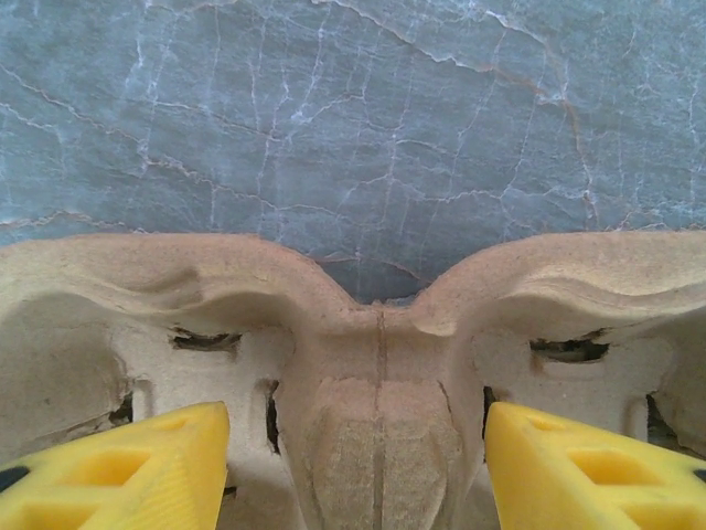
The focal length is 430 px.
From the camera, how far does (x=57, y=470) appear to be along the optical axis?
6.4 cm

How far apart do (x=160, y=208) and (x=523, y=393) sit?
0.452 feet

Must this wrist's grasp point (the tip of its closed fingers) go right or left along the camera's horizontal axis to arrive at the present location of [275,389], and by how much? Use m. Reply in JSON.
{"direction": "left", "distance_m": 0.026}

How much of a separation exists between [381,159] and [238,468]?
11.3cm

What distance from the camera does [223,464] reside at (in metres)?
0.09

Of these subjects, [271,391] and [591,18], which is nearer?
[271,391]

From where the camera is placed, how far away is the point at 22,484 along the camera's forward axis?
0.197 feet

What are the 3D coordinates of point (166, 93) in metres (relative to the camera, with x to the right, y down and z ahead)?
(-0.070, -0.061, 0.157)

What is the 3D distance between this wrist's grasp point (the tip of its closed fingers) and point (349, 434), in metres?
0.006

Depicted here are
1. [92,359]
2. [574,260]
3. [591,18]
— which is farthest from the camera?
[591,18]

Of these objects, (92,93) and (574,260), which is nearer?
(574,260)

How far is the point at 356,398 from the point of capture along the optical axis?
9.1 cm

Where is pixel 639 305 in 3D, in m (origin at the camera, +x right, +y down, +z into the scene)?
(0.060, 0.009, 0.091)

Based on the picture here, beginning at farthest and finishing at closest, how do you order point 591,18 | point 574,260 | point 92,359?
point 591,18, point 92,359, point 574,260

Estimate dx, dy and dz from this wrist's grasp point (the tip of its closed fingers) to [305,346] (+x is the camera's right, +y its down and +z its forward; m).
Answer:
(-0.013, -0.015, 0.011)

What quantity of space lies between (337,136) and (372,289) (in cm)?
5.7

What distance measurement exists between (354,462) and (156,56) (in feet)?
0.50

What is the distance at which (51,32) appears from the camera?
157mm

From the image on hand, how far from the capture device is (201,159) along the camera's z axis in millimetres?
157

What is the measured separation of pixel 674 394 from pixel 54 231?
209 mm

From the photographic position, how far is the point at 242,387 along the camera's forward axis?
0.13m

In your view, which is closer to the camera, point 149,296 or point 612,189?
point 149,296

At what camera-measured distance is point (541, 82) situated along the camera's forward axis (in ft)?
0.51

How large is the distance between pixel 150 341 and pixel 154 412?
0.02m

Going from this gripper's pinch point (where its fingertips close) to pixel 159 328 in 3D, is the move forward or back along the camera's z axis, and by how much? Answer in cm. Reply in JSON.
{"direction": "forward", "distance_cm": 3.4}

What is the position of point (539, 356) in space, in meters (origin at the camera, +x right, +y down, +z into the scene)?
(0.054, 0.028, 0.126)

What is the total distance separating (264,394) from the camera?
0.13m
